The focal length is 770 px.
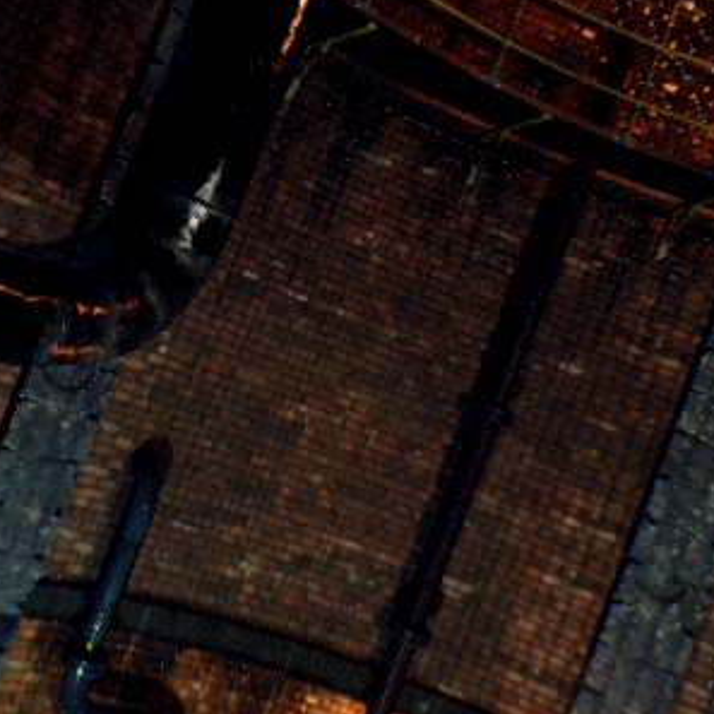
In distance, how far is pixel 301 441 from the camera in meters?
6.98

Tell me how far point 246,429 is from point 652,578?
371 cm

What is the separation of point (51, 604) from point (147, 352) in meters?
2.14

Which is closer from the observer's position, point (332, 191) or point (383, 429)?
point (332, 191)

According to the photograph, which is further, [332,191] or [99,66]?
[332,191]

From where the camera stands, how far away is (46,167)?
5.19 meters

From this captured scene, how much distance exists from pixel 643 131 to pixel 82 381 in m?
5.45

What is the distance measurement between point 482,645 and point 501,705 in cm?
54

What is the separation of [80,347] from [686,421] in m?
5.38

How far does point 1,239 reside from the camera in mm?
5120

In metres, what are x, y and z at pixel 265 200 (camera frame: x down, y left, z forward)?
(-1.34, 0.79, 6.36)

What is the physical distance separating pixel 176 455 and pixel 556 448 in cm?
345

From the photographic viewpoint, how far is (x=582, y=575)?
7.63 m

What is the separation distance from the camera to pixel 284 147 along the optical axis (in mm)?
6331

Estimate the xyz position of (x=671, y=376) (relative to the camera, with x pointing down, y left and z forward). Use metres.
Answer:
(0.10, -2.74, 7.55)

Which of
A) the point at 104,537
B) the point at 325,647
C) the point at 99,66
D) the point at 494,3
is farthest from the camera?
the point at 325,647

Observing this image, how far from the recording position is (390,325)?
7081mm

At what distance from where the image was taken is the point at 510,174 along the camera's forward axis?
283 inches

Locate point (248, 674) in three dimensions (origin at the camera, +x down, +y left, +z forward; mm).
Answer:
(2763, 1021, 7189)

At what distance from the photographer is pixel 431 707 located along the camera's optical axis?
7516 millimetres

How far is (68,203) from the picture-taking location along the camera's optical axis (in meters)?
5.38

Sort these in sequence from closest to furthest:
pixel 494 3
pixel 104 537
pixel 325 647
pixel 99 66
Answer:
pixel 99 66 < pixel 104 537 < pixel 494 3 < pixel 325 647

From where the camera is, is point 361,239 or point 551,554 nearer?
point 361,239
